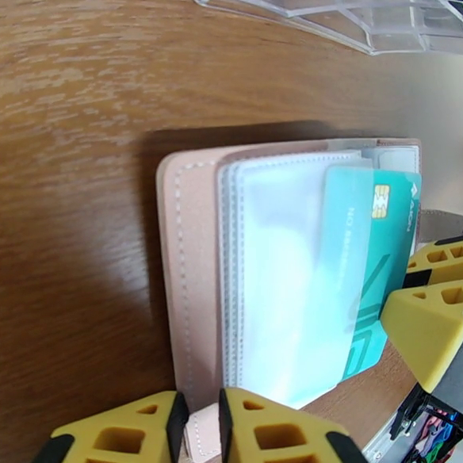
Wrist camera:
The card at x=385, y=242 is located 3 inches from the end effector's fingertips.
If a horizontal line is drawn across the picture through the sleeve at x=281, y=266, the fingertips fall below it.
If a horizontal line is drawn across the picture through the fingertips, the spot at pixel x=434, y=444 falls below it.
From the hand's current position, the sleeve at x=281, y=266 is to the right.
